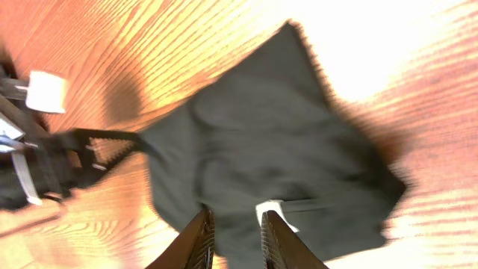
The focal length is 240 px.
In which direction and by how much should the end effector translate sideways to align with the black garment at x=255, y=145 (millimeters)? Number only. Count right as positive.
+19
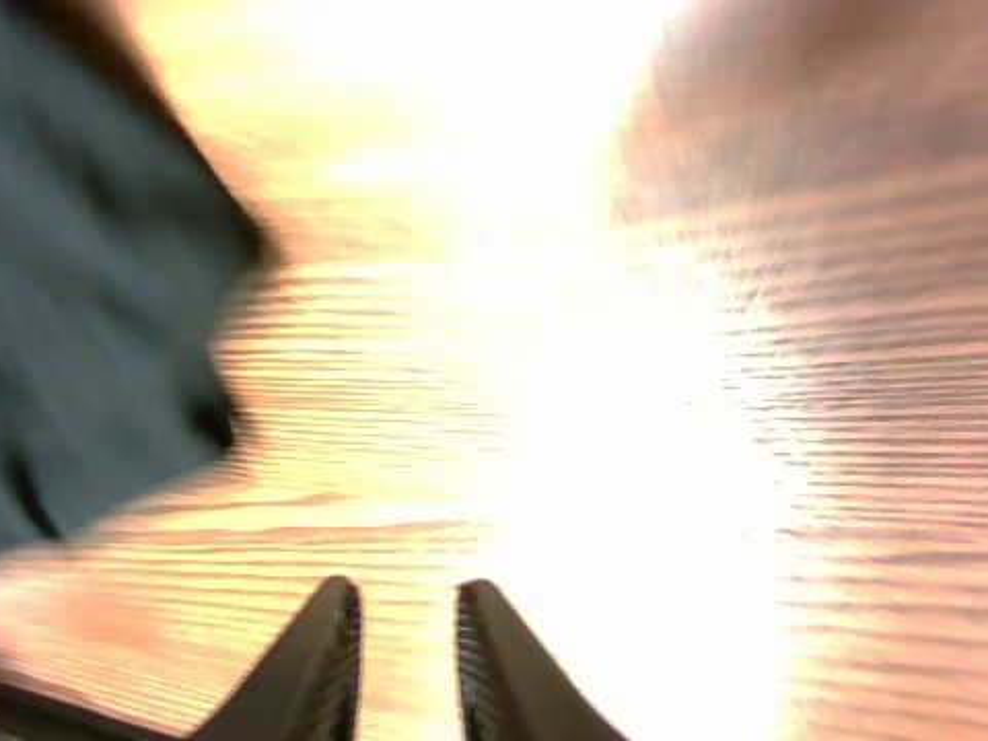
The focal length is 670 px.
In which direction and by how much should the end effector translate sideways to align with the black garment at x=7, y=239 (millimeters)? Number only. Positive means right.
-107
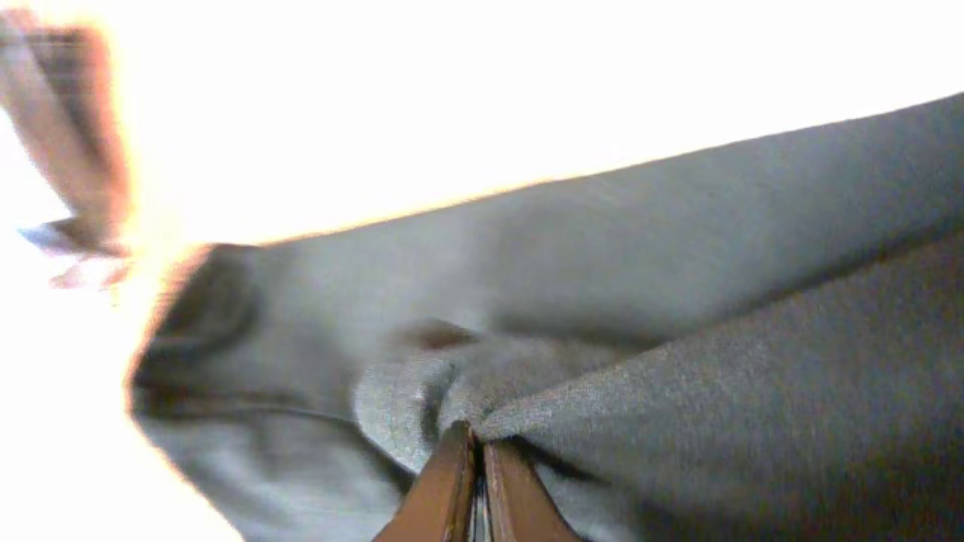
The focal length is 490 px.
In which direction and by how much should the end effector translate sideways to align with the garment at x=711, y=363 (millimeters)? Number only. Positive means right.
+60
